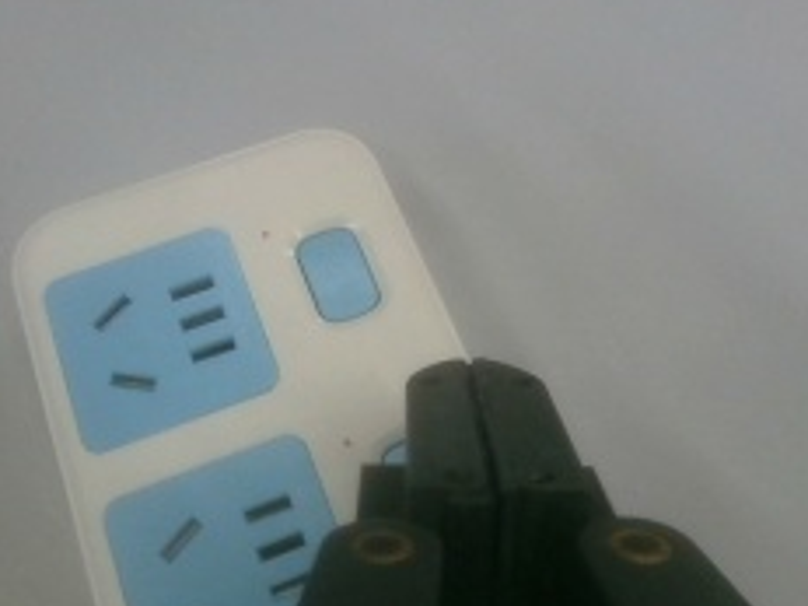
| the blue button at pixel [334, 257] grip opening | 1cm |
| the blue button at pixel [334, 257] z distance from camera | 14cm |
